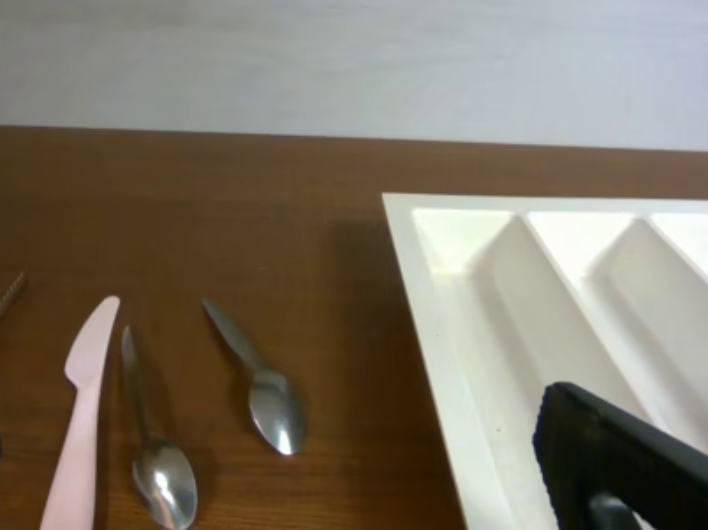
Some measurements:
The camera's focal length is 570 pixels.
Query: From the camera's view, to catch the knife @ (x=80, y=451) before it topples sideways into the small silver metal spoon @ (x=275, y=405), put the support on its right or left side?
Result: right
Query: Suppose someone exchanges the positions of the knife @ (x=80, y=451) and the small silver metal spoon @ (x=275, y=405); where would the knife @ (x=80, y=451) sit relative to the small silver metal spoon @ (x=275, y=405) in the photo, left or right?
Result: right
